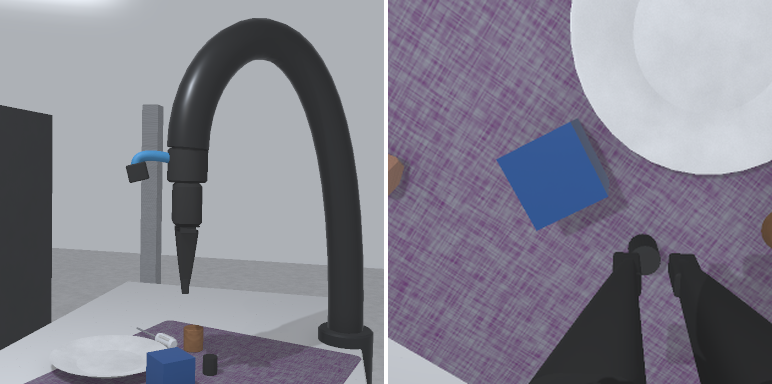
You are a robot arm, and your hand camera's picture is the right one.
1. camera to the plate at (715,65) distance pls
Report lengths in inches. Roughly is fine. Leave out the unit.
10
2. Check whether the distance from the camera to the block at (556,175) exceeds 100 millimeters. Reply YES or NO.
YES.
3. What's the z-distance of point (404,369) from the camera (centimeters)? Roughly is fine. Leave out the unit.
32
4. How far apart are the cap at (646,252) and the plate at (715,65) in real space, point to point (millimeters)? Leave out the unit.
124
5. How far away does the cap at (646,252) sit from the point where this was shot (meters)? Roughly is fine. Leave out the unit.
0.25
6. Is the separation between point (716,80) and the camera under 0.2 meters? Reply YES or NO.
NO.
